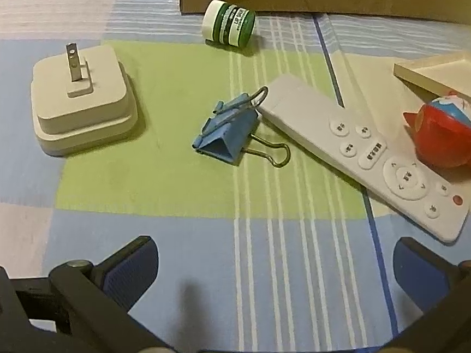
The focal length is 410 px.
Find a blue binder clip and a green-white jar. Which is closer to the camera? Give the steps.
Blue binder clip: at (233, 132), depth ≈ 23.0 cm
Green-white jar: at (229, 23), depth ≈ 28.1 cm
Depths: 23.0 < 28.1
Closer: blue binder clip
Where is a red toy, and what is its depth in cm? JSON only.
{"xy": [454, 135], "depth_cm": 22.1}
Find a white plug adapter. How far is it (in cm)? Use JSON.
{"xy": [83, 99], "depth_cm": 20.9}
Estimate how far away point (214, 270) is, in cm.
19.0
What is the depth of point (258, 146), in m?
0.243
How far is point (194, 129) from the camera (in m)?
0.244
